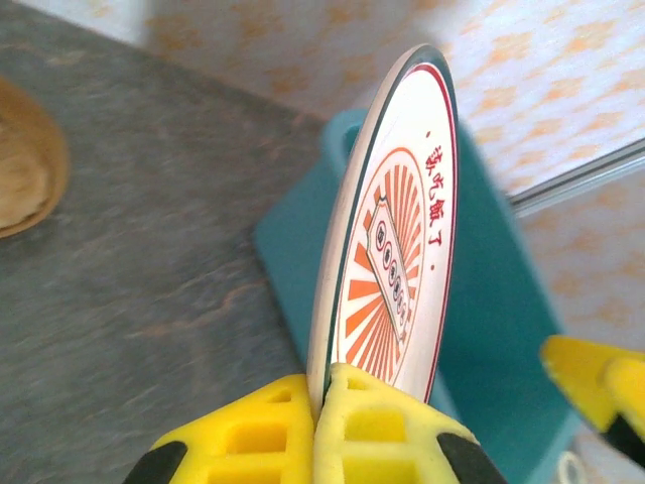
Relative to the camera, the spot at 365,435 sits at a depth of 2.8 inches.
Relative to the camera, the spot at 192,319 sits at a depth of 14.8 inches.
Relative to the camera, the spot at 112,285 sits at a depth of 13.6 inches.
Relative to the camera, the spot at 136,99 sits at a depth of 16.5 inches.
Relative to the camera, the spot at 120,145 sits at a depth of 15.4 inches.
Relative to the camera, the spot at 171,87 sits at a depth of 17.6 inches.
